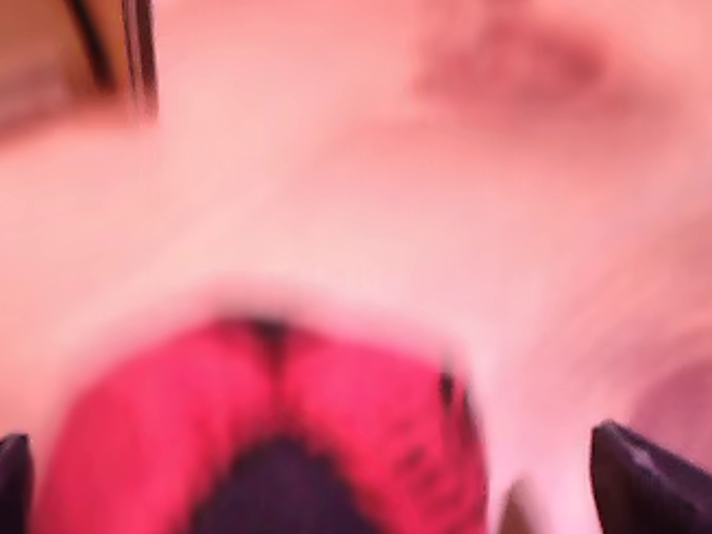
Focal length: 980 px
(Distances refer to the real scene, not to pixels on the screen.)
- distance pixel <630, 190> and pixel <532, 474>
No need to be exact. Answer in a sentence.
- Taking depth into account, pixel <630, 190> and pixel <532, 474> are 5 centimeters apart.
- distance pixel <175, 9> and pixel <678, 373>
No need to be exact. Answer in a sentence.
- Taking depth into account, pixel <175, 9> and pixel <678, 373> are 10 centimeters apart.
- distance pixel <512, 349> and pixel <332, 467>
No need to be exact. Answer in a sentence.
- Taking depth into account, pixel <512, 349> and pixel <332, 467> are 5 centimeters apart.
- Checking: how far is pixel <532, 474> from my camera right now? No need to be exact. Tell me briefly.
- Pixel <532, 474> lies at roughly 14 centimeters from the camera.
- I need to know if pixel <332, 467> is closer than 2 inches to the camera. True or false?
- false
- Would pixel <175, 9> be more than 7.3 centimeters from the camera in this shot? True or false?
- true
